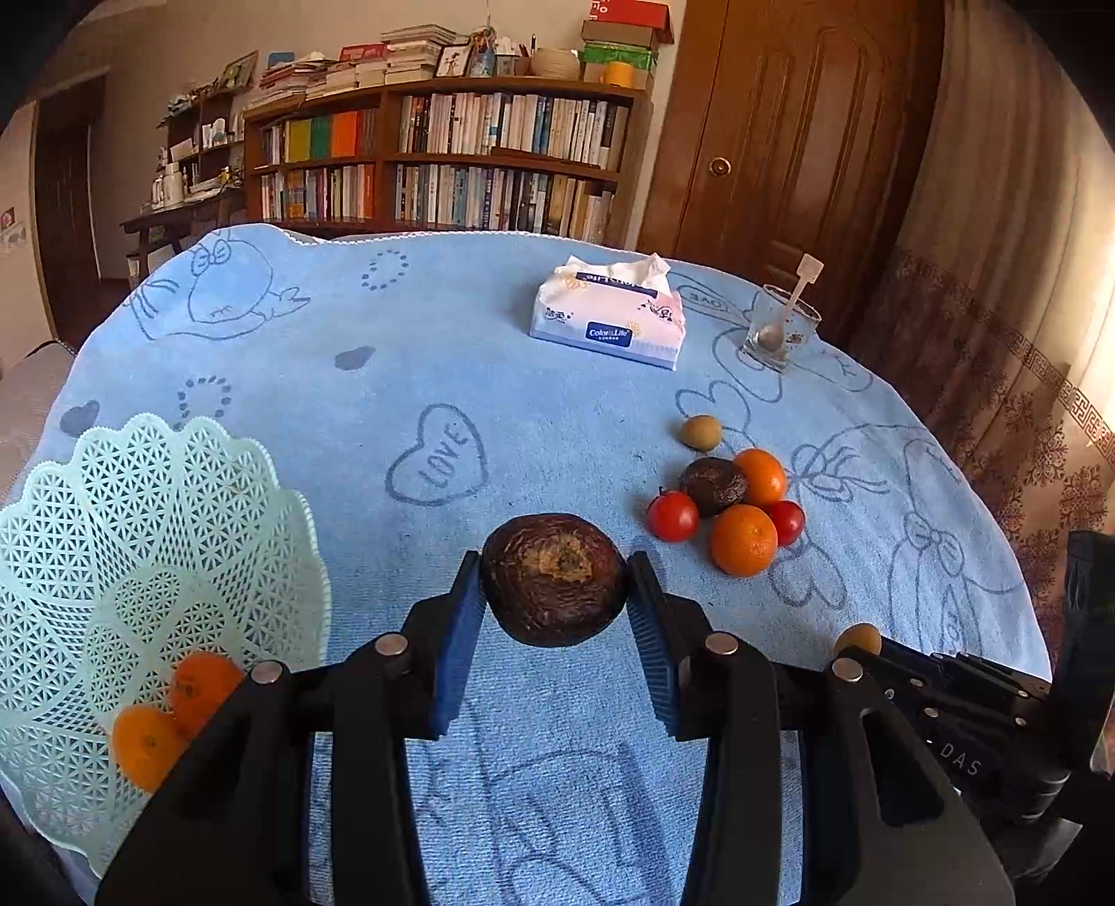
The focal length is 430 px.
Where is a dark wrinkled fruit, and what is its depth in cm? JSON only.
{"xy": [555, 579], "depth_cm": 10.6}
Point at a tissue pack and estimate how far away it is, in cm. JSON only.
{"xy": [608, 323], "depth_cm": 33.6}
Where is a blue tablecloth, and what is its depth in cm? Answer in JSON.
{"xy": [488, 363], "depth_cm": 31.7}
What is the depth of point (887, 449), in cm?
32.9
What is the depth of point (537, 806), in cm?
12.2
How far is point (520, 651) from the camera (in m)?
0.17
